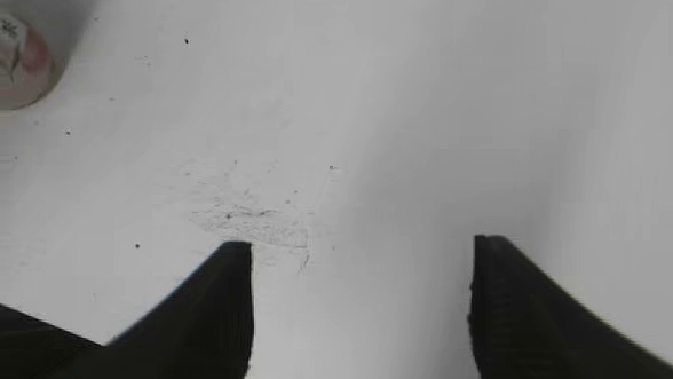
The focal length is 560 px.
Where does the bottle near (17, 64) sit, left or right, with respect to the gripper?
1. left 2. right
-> 1
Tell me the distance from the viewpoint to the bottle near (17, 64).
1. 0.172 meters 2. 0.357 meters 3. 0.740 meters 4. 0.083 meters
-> 2
